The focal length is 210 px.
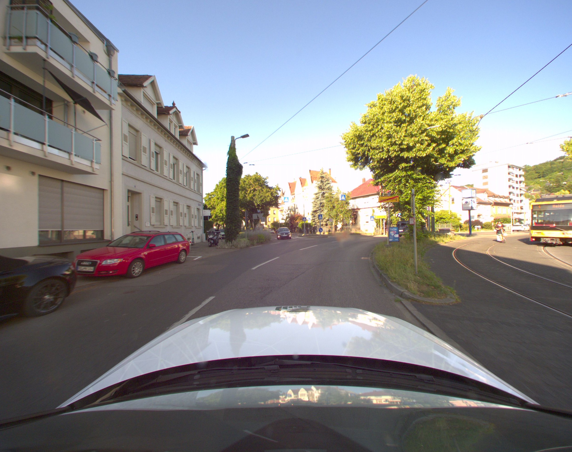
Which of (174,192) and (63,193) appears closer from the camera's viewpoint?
(63,193)

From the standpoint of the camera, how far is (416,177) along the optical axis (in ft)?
49.7

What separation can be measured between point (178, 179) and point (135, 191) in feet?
18.1

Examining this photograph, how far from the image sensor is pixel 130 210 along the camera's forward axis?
1263 cm

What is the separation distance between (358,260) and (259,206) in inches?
1221

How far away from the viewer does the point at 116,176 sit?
10.7m

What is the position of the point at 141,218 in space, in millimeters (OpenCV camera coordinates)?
(-8846, -376, 12738)

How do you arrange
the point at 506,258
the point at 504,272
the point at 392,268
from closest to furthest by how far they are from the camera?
the point at 392,268
the point at 504,272
the point at 506,258

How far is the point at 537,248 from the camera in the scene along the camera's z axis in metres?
12.8

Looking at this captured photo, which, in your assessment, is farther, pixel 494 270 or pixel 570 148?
pixel 570 148

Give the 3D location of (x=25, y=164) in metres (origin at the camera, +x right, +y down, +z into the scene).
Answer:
(-8.44, -1.91, 6.83)

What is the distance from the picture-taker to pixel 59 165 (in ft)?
24.5

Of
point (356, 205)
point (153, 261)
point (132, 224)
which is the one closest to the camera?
point (153, 261)

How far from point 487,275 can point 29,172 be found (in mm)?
14666

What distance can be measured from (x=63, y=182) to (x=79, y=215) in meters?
1.38

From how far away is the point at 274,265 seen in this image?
25.4ft

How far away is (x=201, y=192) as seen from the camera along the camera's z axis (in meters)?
23.3

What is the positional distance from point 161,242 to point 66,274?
4.32m

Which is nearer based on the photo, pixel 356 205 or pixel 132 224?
pixel 132 224

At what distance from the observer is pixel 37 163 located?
7139mm

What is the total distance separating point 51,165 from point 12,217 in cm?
209

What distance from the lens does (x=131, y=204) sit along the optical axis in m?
12.7

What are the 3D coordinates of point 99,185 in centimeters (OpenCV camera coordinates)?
(-860, -175, 965)
